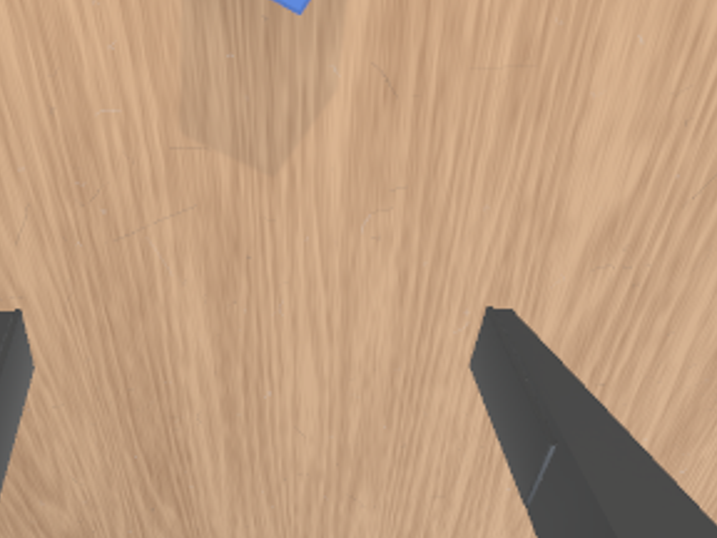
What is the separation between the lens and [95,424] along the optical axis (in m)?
0.322

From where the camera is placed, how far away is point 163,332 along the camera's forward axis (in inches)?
11.29

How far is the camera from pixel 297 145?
0.236m

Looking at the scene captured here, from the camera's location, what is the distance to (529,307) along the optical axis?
30.5cm

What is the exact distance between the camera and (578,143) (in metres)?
0.254

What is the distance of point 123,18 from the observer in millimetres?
196

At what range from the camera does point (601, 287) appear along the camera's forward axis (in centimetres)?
30.3

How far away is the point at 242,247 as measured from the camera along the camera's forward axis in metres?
0.263

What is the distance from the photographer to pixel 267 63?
21.4 cm
